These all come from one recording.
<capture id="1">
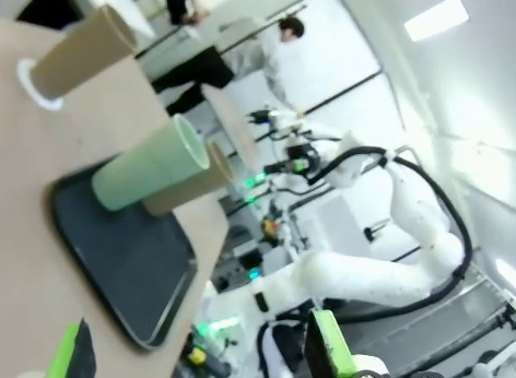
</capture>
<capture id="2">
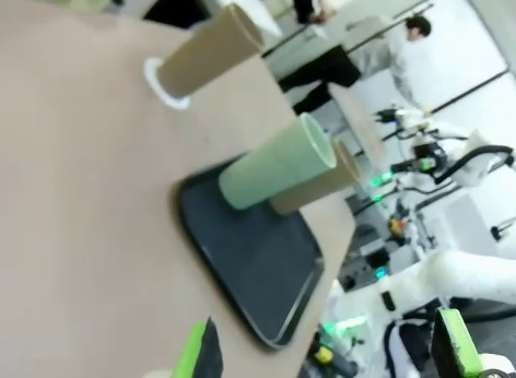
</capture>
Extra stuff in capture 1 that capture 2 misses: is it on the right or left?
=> right
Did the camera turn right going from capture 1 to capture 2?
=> no
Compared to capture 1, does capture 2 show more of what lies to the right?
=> no
